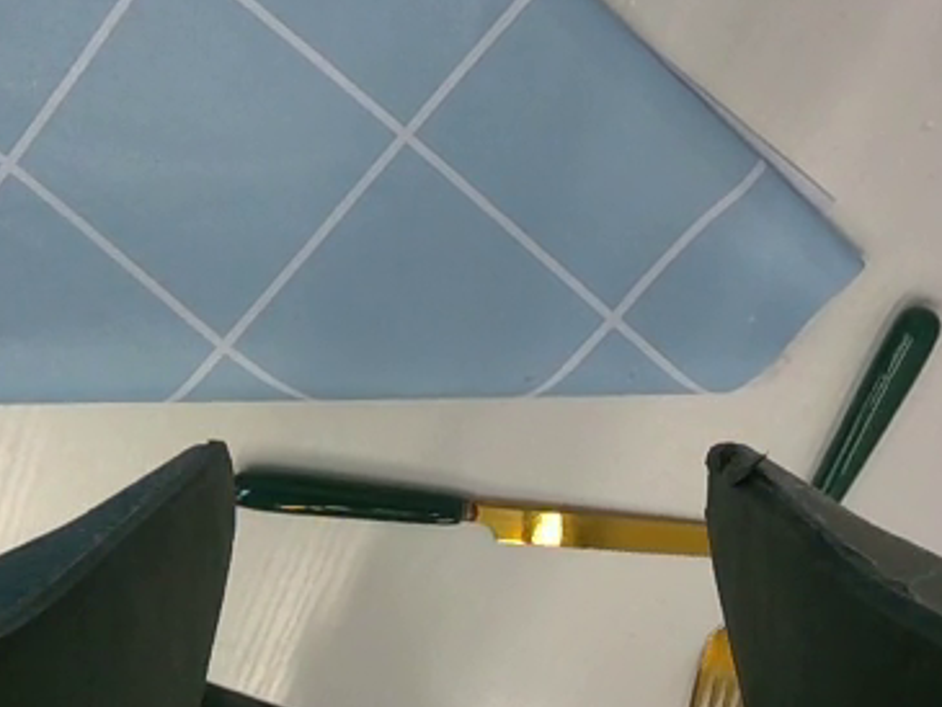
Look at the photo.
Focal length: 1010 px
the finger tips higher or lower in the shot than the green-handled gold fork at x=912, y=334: lower
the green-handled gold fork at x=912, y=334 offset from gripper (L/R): 5.3 in to the right
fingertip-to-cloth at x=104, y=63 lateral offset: 4.2 in to the left
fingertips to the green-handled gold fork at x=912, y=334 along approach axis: 4.5 in
